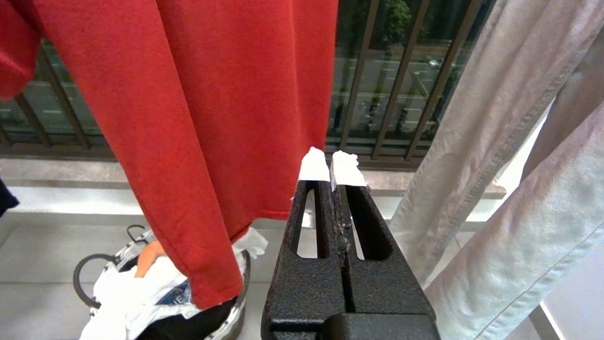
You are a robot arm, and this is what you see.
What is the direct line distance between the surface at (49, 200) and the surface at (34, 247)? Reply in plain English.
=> About 18.9 centimetres.
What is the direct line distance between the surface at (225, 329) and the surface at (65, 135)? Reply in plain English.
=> About 93.4 centimetres.
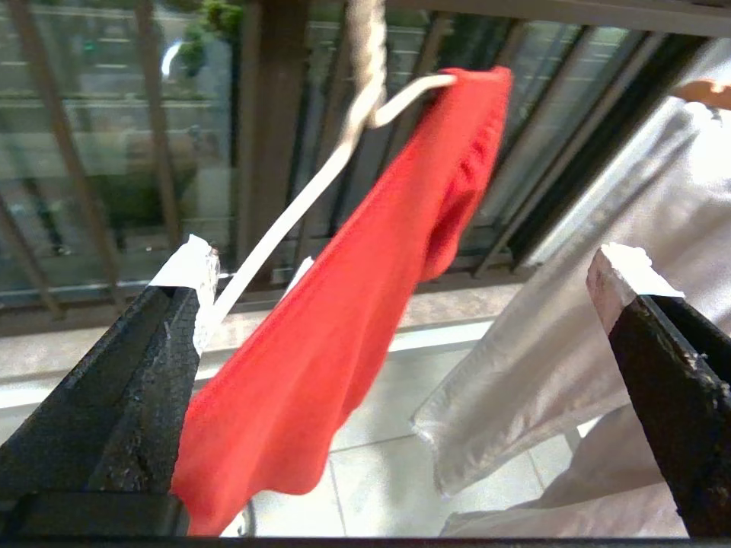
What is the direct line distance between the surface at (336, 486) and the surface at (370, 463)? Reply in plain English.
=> About 10.3 centimetres.
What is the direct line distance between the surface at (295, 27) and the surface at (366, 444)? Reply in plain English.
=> About 100.6 centimetres.
